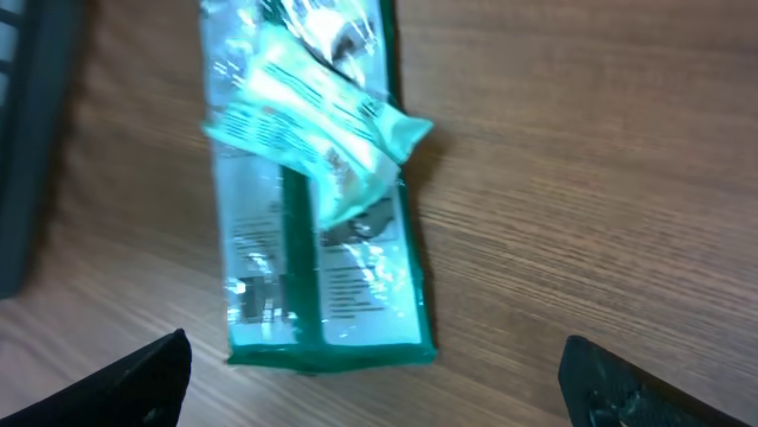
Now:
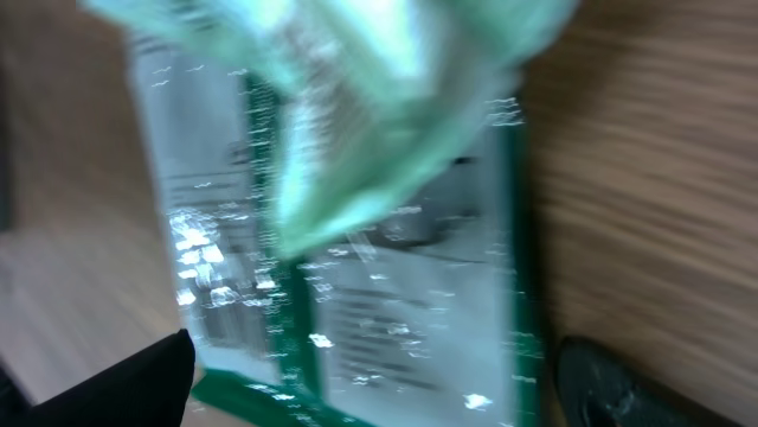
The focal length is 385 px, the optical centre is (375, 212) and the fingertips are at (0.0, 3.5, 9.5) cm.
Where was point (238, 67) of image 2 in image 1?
[283, 166]
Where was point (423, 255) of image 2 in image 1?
[372, 242]
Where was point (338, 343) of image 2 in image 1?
[329, 299]
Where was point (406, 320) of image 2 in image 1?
[365, 278]
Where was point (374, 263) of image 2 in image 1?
[349, 251]
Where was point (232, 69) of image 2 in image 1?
[277, 166]
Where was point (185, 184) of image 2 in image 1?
[242, 223]
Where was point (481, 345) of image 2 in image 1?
[401, 280]
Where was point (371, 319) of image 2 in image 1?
[347, 282]
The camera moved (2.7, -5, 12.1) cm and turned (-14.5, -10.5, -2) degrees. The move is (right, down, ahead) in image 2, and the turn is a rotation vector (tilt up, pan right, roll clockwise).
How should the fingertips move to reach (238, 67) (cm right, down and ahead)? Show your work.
Match in image 1: (283, 166)
Lens distortion: small
With the camera's turn undone = (283, 166) rotated by (14.5, 10.5, 2) degrees = (355, 62)
Disparity in x = 355 - 238 = 117 px
Pixels from centre = 355 - 375 = -20 px
Depth = (focal length × move right - pixels from centre × move ahead) / disparity = (385 × 2.7 - (-20) × 12.1) / 117 = (1039.5 - (-242)) / 117 = 1281.5 / 117 = 11.0 cm
Right of the camera = (x - centre x) × depth / focal length = (238 - 375) × 11.0 / 385 = -3.9 cm
Down from the camera = (y - centre y) × depth / focal length = (67 - 212) × 11.0 / 385 = -4.1 cm
From the fingertips = (right, down, depth) - fingertips = (-3.9, -4.1, 11.0) - (0.0, 3.5, 9.5) = (-3.9, -7.6, 1.5) cm
Is that point where the fingertips would close? no
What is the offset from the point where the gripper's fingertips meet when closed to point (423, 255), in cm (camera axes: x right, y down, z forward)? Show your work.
Match in image 1: (372, 242)
Lens distortion: small
With the camera's turn undone = (372, 242) rotated by (14.5, 10.5, 2) degrees = (445, 144)
Disparity in y = 144 - 255 = -111 px
Pixels from centre = 144 - 212 = -68 px
Depth = (focal length × move down - pixels from centre × move ahead) / disparity = (385 × (-5) - (-68) × 12.1) / (-111) = (-1925 - (-822.8)) / (-111) = -1102.2 / (-111) = 9.9 cm
Right of the camera = (x - centre x) × depth / focal length = (423 - 375) × 9.9 / 385 = 1.2 cm
Down from the camera = (y - centre y) × depth / focal length = (255 - 212) × 9.9 / 385 = 1.1 cm
From the fingertips = (right, down, depth) - fingertips = (1.2, 1.1, 9.9) - (0.0, 3.5, 9.5) = (1.2, -2.4, 0.4) cm
Is that point where the fingertips would close? no
